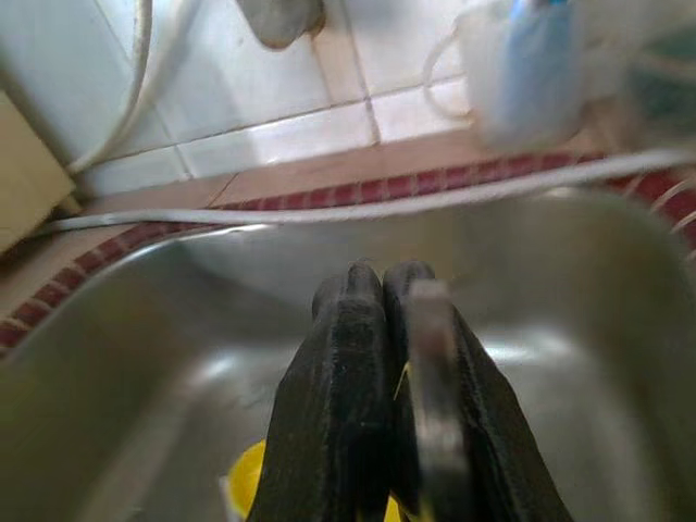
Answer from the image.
farther-by pixel [92, 131] vs pixel [467, 149]: 109 millimeters
foreground pick, pixel [539, 381] vs pixel [348, 334]: Pixel [348, 334]
pixel [472, 173] depth estimate: 271 millimeters
pixel [107, 260] distance to camera: 347 millimeters
pixel [609, 132] depth estimate: 236 millimeters
d(pixel [92, 131], pixel [348, 334]): 428 millimeters
